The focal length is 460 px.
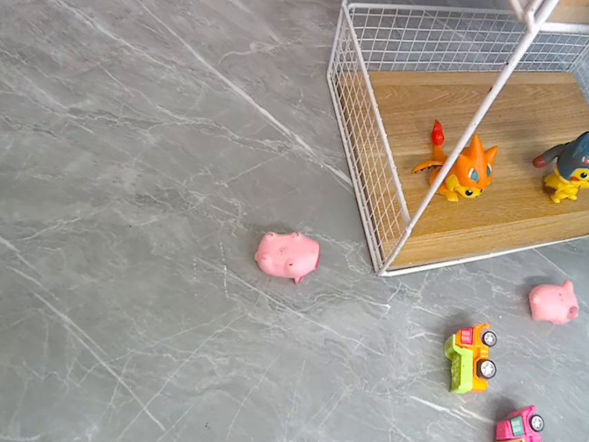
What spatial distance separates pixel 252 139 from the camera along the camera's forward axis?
0.415 m

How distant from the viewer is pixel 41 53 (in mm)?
430

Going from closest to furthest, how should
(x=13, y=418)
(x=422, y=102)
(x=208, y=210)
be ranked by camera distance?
1. (x=13, y=418)
2. (x=208, y=210)
3. (x=422, y=102)

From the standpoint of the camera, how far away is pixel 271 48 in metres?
0.461

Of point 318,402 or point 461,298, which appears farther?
point 461,298

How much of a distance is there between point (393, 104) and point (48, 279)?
29.8cm

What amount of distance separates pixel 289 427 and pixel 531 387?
19.3cm

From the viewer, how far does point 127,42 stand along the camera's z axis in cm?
44.4

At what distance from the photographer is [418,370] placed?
0.339 m

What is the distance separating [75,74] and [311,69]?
190 mm

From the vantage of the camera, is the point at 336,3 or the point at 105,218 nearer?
the point at 105,218

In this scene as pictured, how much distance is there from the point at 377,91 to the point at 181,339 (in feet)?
0.863

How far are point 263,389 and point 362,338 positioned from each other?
78 millimetres

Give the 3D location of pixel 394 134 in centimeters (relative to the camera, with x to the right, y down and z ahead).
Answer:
(9.5, -7.5, 41.8)

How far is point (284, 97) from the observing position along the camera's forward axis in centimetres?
43.7

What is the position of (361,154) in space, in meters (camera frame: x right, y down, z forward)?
(0.061, -0.055, 0.406)

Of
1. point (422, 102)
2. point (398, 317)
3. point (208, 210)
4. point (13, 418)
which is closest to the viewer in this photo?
point (13, 418)

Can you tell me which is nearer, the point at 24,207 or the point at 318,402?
the point at 318,402

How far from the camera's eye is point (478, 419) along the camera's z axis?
0.326m

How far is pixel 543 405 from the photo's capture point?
33.2 cm

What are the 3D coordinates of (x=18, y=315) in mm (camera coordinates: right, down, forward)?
(-165, 56, 343)

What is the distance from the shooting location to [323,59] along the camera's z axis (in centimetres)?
46.4

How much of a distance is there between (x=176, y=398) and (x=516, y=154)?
35.2 cm
